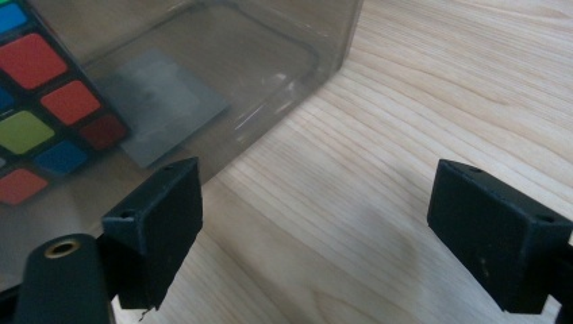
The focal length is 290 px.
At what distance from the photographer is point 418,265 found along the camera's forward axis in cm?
10.5

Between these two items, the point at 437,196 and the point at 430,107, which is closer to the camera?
the point at 437,196

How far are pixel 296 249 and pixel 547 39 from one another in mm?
189

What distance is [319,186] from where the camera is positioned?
12.4 cm

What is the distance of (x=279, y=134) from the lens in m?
0.139

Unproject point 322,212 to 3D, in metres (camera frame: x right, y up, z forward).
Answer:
(0.014, -0.020, 0.118)

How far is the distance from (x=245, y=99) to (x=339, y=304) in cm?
10.4

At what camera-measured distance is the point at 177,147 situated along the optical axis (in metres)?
0.127

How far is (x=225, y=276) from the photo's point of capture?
10.6 centimetres

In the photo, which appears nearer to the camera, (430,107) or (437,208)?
(437,208)

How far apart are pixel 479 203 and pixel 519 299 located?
0.072ft

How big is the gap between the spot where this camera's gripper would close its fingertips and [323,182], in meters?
0.014

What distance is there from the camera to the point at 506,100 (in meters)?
0.145

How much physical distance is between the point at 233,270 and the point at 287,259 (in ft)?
0.066

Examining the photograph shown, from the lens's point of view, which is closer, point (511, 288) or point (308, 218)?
point (511, 288)

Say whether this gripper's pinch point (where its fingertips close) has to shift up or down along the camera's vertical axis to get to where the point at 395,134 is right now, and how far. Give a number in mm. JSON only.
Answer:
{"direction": "up", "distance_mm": 19}

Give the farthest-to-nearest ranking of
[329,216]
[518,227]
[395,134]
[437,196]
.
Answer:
[395,134] > [329,216] > [437,196] > [518,227]

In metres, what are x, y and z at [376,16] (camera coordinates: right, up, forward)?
(0.058, 0.093, 0.186)

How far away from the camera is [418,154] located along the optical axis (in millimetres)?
130

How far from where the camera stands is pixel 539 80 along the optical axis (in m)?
0.151

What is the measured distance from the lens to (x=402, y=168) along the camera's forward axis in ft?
0.416

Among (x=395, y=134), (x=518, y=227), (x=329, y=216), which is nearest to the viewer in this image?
(x=518, y=227)

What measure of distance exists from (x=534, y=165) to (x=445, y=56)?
75 mm

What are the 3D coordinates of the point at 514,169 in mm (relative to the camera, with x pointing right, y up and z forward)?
(97, -3, 124)

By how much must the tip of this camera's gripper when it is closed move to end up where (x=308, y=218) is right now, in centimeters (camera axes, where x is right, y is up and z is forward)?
(0.0, -1.6, 0.4)

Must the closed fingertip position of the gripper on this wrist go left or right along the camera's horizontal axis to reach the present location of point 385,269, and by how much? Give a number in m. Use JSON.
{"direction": "right", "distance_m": 0.027}

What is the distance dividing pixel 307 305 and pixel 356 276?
0.020 meters
